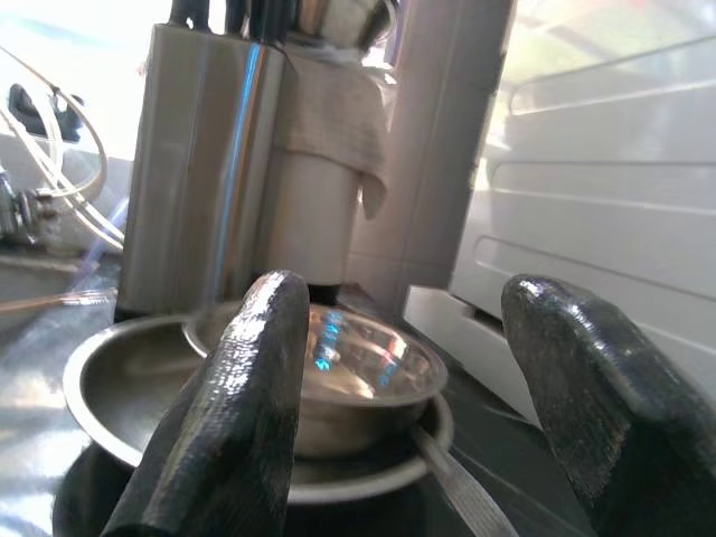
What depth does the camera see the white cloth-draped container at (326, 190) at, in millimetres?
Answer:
492 millimetres, roughly.
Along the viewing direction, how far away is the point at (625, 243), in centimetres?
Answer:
The camera is 34.1 centimetres from the point at (625, 243).
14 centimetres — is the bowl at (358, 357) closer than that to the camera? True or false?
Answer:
False
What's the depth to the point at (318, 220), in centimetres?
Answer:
Depth: 49.7 centimetres.
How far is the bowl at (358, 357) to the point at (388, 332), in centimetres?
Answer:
Straight line: 2.7 centimetres.
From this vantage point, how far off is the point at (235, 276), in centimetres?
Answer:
Its depth is about 37.3 centimetres.
